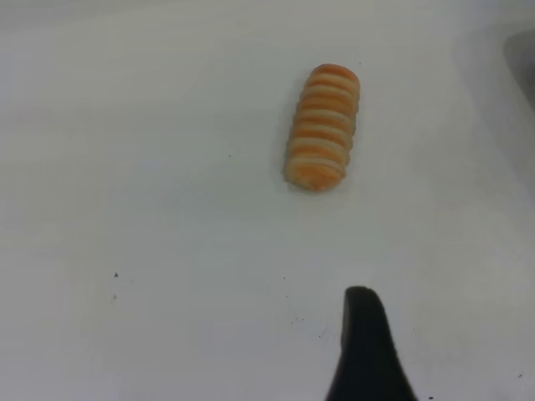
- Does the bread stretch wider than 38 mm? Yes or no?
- yes
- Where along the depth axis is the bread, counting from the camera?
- around 517 mm
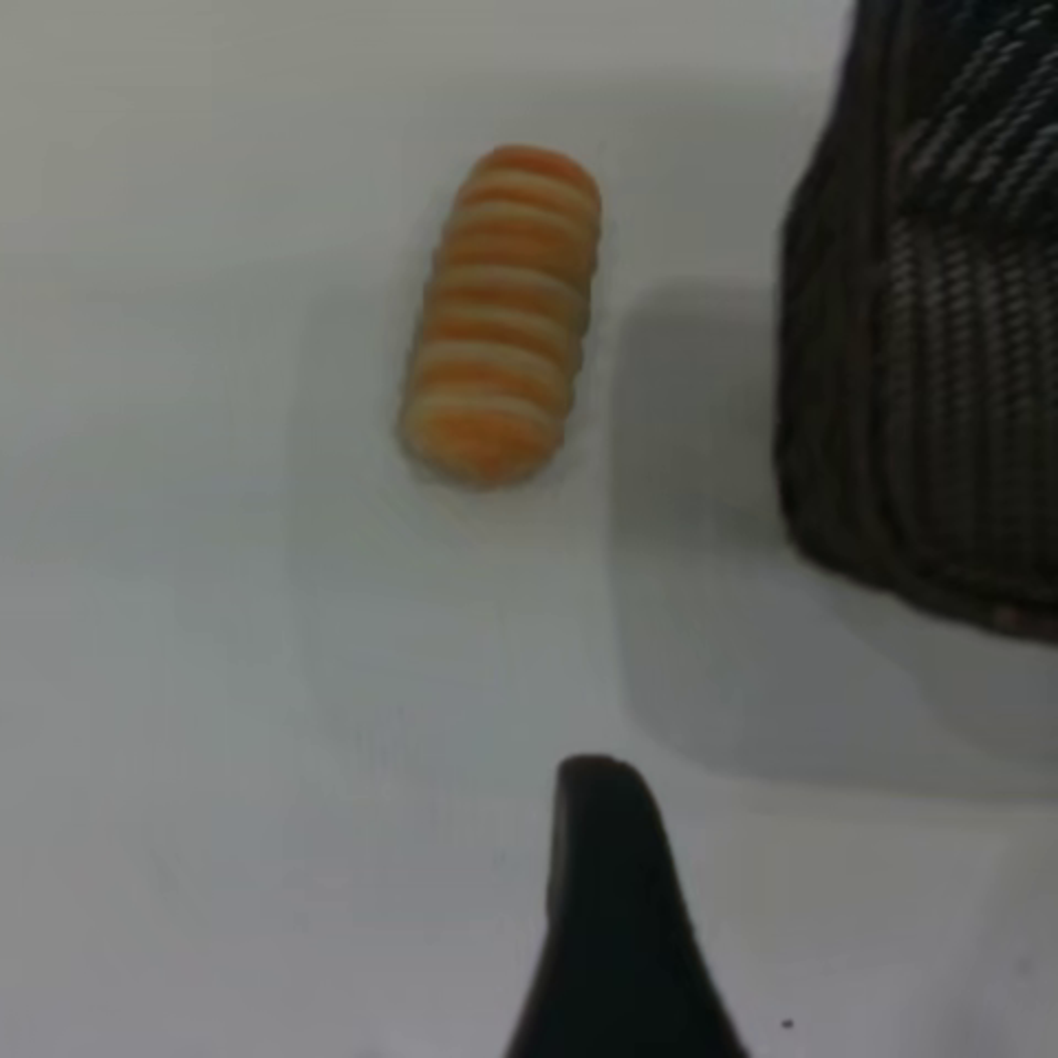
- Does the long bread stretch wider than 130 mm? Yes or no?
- no
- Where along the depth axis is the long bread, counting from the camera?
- around 513 mm
